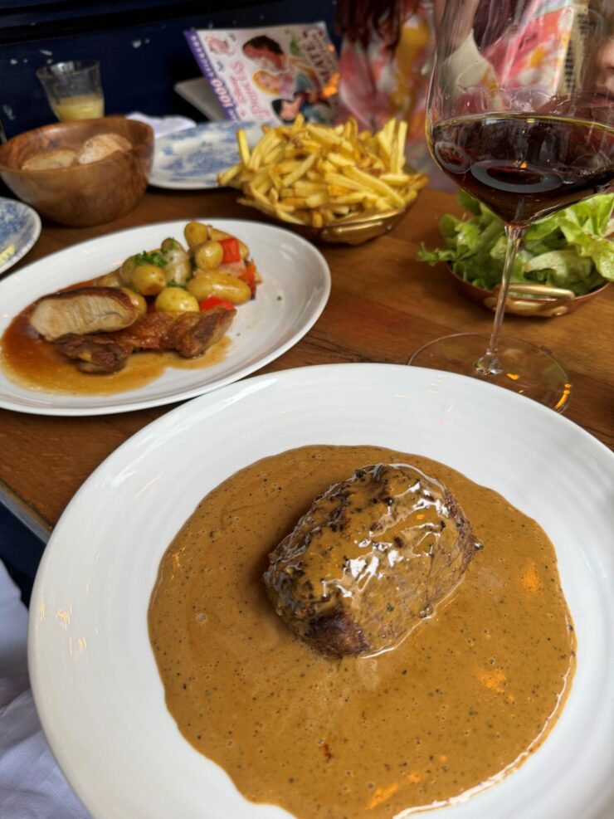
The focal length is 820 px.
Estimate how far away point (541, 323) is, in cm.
63.4
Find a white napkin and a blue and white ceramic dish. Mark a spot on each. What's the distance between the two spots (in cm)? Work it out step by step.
White napkin: pixel (163, 123), depth ~ 103.0 cm
Blue and white ceramic dish: pixel (199, 154), depth ~ 91.7 cm
Difference across the image ~ 9.7 cm
Depth difference = 103.0 - 91.7 = 11.3 cm
Total distance = sqrt(difference across the image**2 + depth difference**2) = sqrt(9.7**2 + 11.3**2) = 14.9 cm
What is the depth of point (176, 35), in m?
1.165
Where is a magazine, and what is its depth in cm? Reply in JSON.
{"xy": [269, 72], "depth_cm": 112.7}
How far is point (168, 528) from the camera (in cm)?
51.4
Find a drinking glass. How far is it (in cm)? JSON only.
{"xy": [74, 89], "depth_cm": 92.0}
